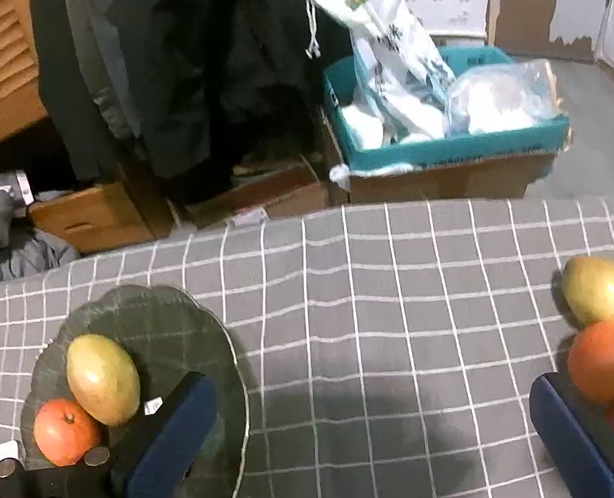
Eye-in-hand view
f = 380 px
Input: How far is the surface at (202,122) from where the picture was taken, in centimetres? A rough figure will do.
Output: about 55 centimetres
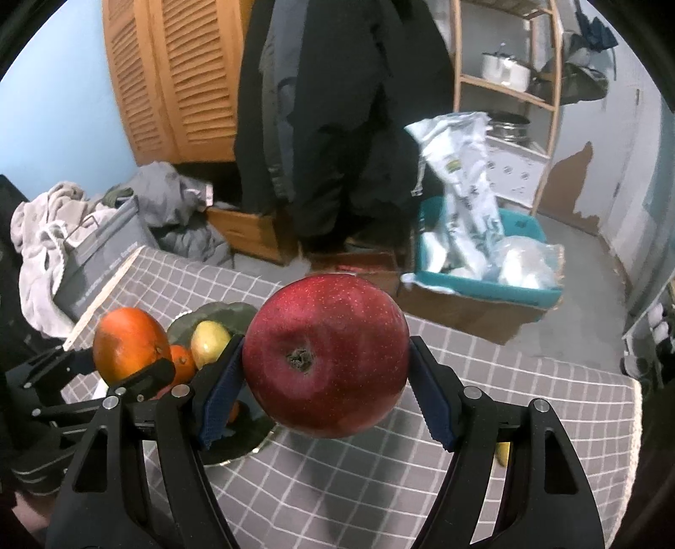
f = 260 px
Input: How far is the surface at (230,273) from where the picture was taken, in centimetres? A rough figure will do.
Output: about 45 centimetres
